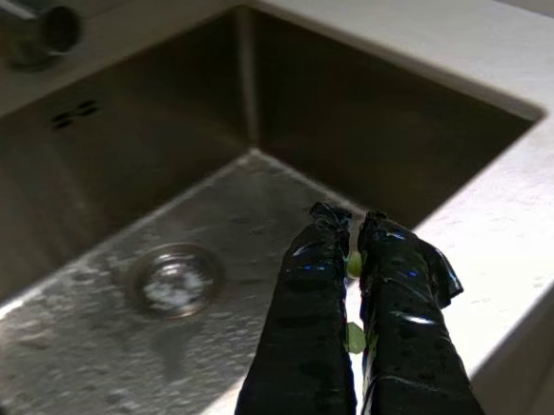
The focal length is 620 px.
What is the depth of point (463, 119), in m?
0.609
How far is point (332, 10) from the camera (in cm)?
68.4
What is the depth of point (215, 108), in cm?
77.9
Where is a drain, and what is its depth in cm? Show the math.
Position in the image: (174, 273)
Edges: (130, 283), (221, 278)
Size in pixels = √((221 - 130)² + (283 - 278)²) = 91 px
Real size ≈ 10.3 cm
Depth = focal length · real size / size in pixels = 620 · 10.3 / 91 = 70.2 cm
